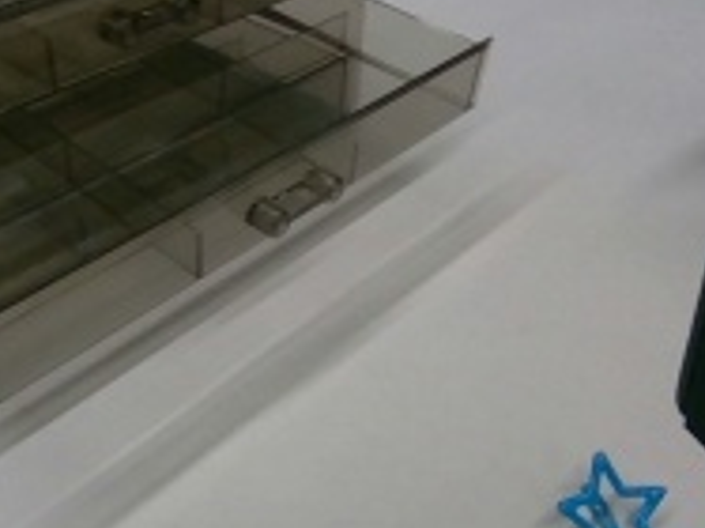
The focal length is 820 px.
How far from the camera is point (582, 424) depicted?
0.863ft

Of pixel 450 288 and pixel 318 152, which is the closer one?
pixel 318 152

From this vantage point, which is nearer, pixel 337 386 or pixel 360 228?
pixel 337 386

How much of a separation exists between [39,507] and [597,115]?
31.3cm

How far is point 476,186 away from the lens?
360 mm

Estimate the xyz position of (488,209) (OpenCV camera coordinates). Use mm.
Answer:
(54, -22, 348)

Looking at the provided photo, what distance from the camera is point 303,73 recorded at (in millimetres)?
345

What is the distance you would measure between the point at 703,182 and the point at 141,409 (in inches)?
10.25

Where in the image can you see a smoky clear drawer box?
(58,88)

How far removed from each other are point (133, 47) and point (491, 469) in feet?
0.58

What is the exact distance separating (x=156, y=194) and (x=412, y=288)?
10.4 centimetres

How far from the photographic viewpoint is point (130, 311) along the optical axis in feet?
0.76

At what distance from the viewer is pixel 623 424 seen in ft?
0.87

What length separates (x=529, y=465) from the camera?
0.25 meters

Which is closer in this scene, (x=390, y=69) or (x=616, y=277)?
(x=616, y=277)

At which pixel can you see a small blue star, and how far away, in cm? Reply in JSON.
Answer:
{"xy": [616, 518], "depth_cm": 23.7}

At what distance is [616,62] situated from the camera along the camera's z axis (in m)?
0.46

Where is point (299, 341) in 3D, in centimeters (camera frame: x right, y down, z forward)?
(-1.9, 2.7, 28.1)

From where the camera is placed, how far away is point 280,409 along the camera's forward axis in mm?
258
